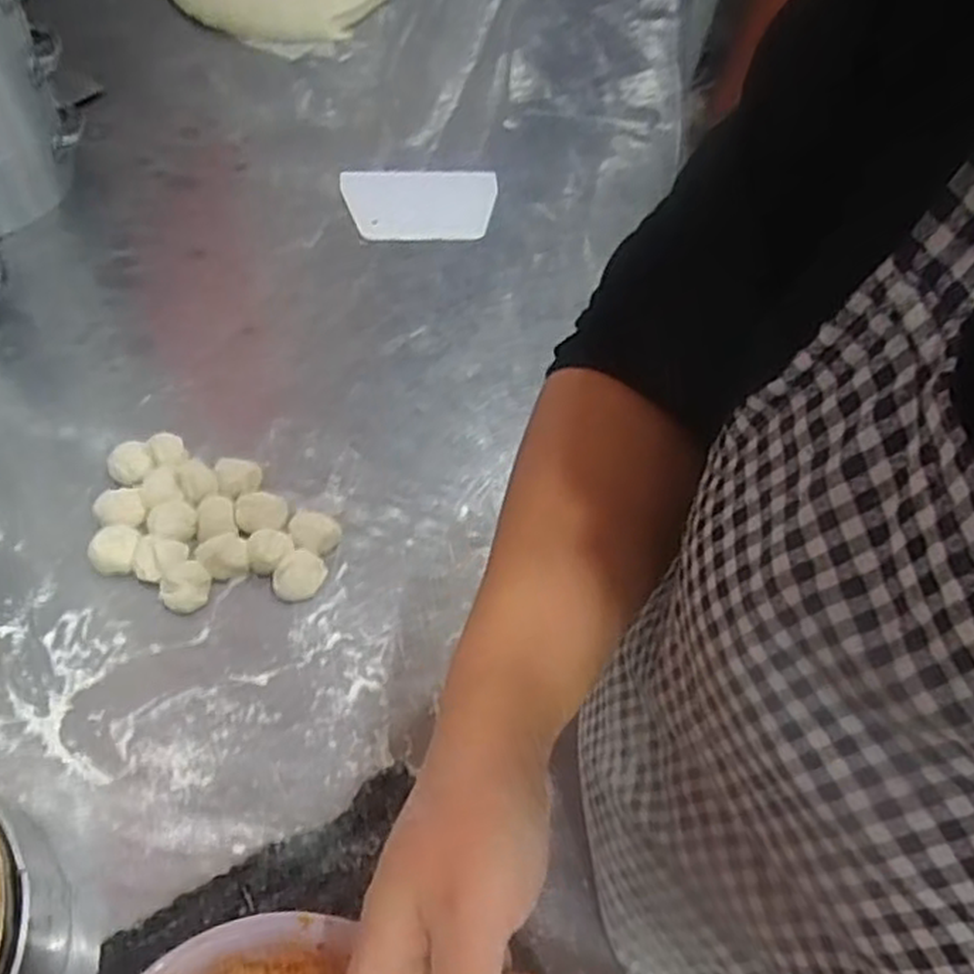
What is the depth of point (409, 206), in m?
0.771
